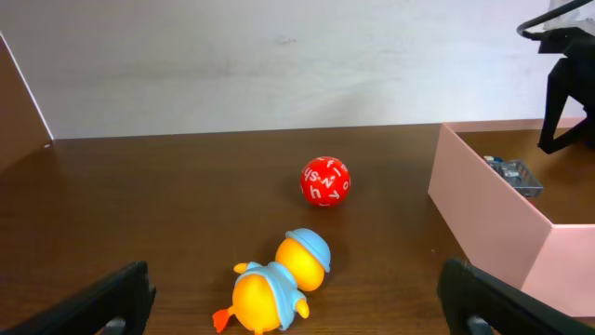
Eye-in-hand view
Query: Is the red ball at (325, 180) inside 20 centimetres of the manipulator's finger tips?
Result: No
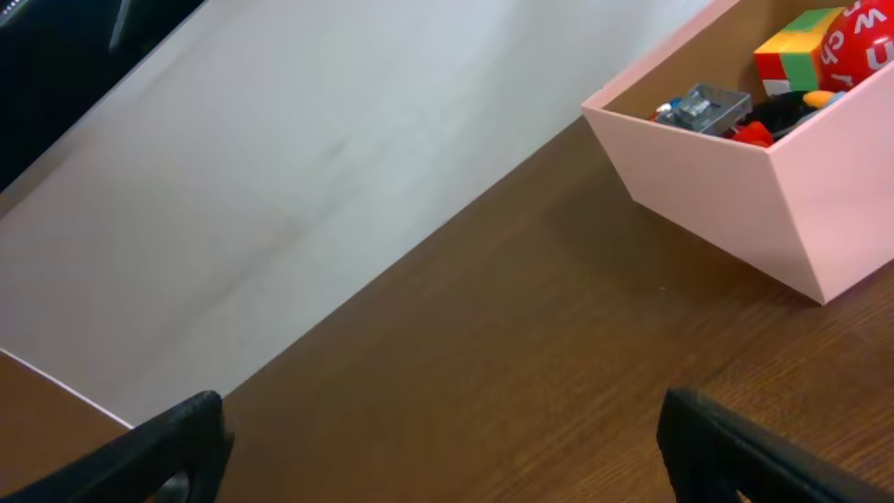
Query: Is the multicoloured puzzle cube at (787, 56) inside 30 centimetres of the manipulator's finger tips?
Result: No
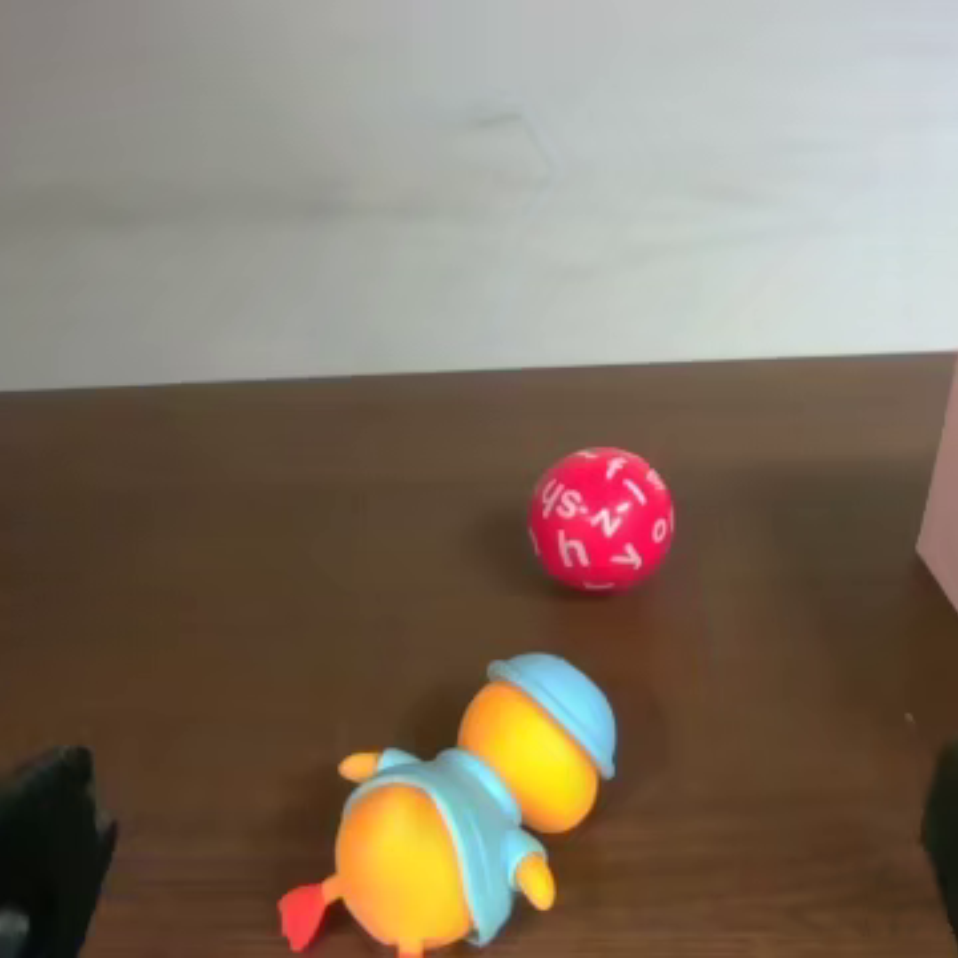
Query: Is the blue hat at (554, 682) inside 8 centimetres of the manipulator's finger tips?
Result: No
